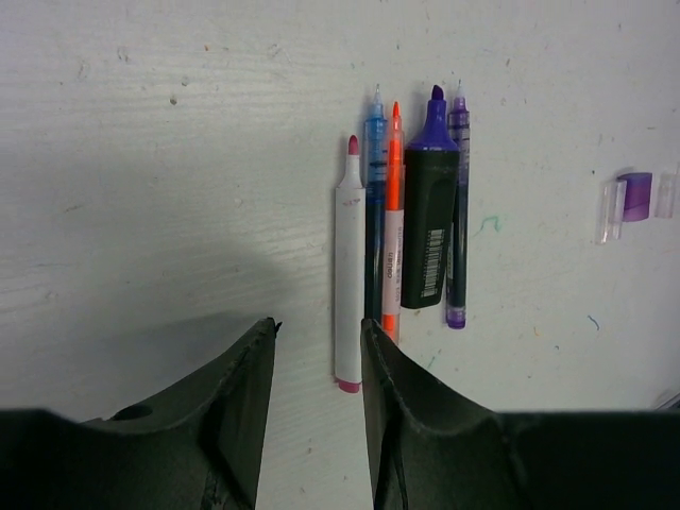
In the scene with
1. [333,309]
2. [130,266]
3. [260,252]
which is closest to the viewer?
[130,266]

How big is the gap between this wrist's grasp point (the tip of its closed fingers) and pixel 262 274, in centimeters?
3.3

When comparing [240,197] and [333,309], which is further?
[333,309]

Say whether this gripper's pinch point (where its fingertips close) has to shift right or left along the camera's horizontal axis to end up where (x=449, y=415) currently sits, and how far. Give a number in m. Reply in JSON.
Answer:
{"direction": "right", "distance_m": 0.026}

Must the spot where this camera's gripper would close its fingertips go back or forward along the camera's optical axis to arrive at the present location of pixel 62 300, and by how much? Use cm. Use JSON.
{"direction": "back", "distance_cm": 1.9}

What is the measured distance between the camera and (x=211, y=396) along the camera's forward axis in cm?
8.1

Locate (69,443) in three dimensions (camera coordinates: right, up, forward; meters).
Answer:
(-0.026, -0.017, 0.039)

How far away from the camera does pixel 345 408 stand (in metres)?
0.200

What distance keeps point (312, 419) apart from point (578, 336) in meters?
0.216

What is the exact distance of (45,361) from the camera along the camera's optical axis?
13.0 cm

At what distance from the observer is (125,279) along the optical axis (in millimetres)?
137

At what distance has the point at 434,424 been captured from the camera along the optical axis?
64 mm

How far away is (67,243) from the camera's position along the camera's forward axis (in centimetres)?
12.6

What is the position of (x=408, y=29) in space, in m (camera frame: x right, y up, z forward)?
(0.026, 0.096, 0.172)

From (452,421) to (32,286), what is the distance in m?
0.127

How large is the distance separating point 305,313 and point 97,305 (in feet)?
0.253

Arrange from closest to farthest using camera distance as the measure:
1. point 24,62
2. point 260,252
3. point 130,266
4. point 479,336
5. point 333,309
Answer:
point 24,62, point 130,266, point 260,252, point 333,309, point 479,336

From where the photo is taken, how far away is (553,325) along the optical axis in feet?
0.917

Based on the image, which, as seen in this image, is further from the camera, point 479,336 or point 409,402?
point 479,336

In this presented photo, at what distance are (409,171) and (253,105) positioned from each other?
0.228 feet

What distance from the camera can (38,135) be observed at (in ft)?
0.385

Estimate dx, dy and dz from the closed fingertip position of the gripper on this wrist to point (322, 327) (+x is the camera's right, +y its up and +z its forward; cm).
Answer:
(-0.2, -0.6, 3.4)

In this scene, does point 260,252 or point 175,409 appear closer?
point 175,409

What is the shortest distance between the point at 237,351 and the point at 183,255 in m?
0.052

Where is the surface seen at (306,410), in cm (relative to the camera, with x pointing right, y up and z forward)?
(-1.8, -6.9, 18.7)

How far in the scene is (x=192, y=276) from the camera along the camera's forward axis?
0.148 meters

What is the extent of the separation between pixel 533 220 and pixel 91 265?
0.735ft
